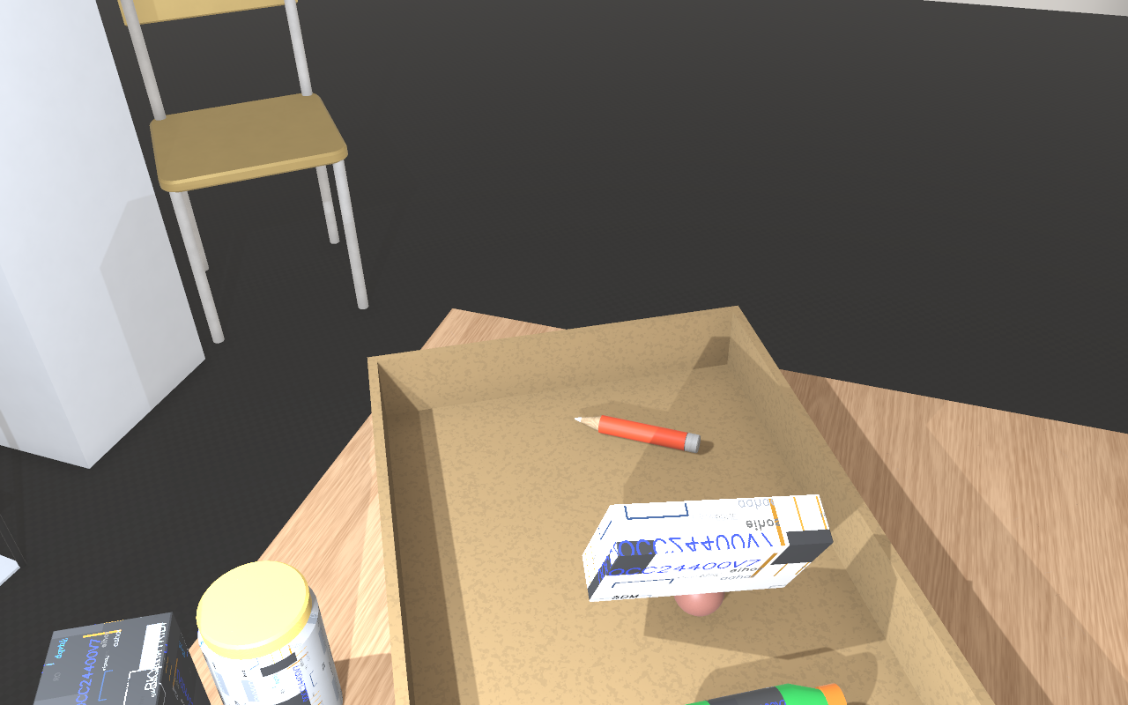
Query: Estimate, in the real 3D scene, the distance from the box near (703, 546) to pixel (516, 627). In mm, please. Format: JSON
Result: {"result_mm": 198}
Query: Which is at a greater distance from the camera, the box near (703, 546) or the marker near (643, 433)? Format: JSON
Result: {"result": "marker"}
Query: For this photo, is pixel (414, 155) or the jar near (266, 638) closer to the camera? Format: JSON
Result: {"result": "jar near (266, 638)"}
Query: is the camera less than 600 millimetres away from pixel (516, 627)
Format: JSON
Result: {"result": false}
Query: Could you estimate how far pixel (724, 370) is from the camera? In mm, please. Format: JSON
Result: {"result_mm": 1069}
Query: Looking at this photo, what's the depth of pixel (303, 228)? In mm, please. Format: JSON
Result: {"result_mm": 2942}
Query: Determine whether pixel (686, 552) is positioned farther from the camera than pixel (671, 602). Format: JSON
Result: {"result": false}
